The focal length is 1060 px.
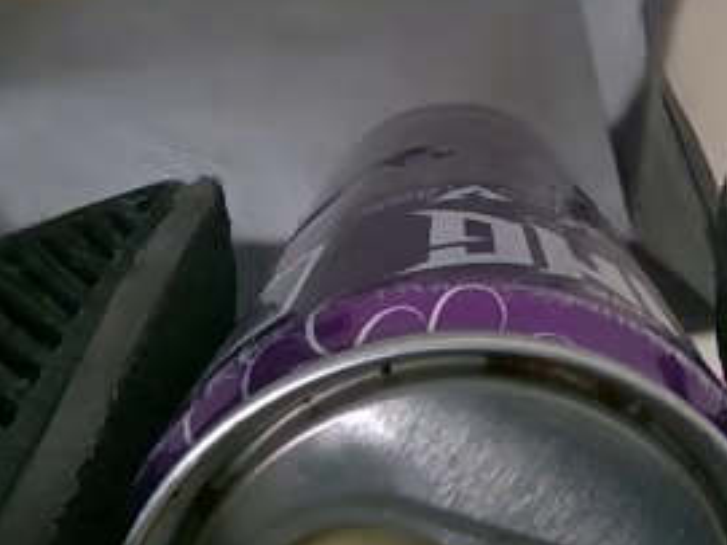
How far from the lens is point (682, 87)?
43.8 centimetres

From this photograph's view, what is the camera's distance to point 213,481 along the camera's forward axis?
0.087m

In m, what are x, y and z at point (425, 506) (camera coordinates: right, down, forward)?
(0.005, 0.018, 0.085)

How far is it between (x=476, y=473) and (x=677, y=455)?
1.6cm

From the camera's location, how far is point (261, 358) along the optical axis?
3.48 inches

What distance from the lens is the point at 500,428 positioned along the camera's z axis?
0.084 metres

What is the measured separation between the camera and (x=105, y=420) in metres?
0.087

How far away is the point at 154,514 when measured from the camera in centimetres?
8.6

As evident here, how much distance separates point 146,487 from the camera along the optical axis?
8.9cm

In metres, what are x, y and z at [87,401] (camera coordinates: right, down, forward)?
(-0.021, 0.010, 0.089)

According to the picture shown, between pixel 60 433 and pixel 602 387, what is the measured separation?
4.1cm

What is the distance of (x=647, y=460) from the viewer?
0.083 metres

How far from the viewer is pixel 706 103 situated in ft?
1.427

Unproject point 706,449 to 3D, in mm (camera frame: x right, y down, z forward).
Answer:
(27, 14, 82)
